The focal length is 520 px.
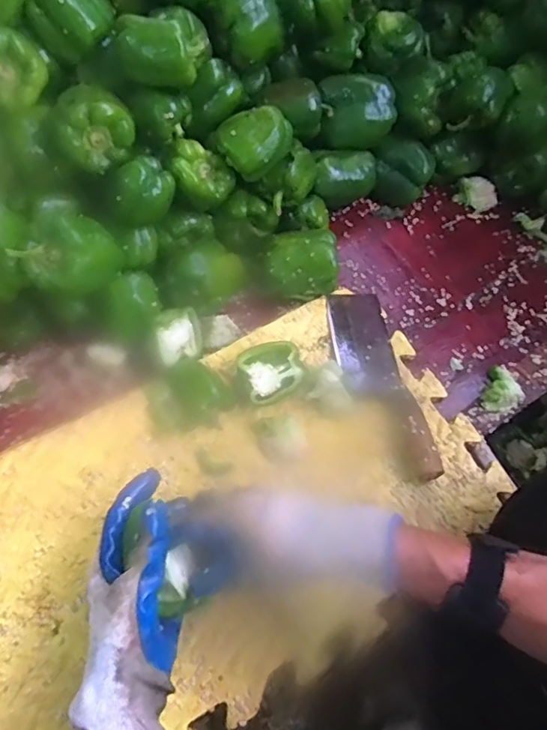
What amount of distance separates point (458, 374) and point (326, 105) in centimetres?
34.0

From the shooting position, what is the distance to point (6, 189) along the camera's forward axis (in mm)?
517

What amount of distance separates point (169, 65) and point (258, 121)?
9.7cm

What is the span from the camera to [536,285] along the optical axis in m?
0.636

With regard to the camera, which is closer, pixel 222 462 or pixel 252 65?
pixel 222 462

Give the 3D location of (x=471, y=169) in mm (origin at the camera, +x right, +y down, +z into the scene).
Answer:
(256, -253, 674)

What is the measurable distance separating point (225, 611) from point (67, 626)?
0.434ft

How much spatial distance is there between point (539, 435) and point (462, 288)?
27.3 centimetres

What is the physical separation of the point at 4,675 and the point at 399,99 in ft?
2.304

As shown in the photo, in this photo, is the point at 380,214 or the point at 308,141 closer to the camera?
the point at 308,141

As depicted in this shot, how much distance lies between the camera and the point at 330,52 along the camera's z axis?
586 millimetres

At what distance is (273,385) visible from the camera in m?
0.517

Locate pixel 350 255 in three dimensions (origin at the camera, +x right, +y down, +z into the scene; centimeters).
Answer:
(9.5, -13.6, 64.6)

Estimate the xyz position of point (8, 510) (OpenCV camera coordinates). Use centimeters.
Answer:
(-24.5, 13.4, 48.3)

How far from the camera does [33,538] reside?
47.1cm

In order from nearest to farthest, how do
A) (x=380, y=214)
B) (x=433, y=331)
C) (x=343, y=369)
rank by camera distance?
(x=343, y=369) → (x=433, y=331) → (x=380, y=214)

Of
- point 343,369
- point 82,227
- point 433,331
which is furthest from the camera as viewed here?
point 433,331

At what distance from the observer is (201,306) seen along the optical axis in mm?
560

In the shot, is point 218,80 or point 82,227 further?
point 218,80

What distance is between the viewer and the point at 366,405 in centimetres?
51.5

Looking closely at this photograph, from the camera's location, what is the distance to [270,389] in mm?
515

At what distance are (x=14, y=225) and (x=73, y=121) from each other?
0.362 ft

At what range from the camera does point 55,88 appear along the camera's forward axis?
547 mm
